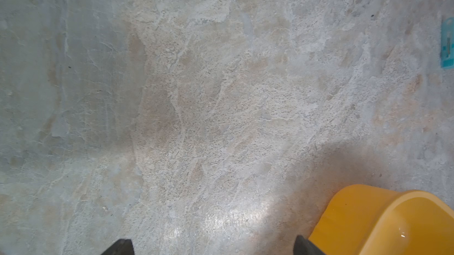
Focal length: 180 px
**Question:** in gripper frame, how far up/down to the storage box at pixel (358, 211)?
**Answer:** down 0.055m

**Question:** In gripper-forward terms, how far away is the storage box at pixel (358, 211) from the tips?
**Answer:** 0.070m

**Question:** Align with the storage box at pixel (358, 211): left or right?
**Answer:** right

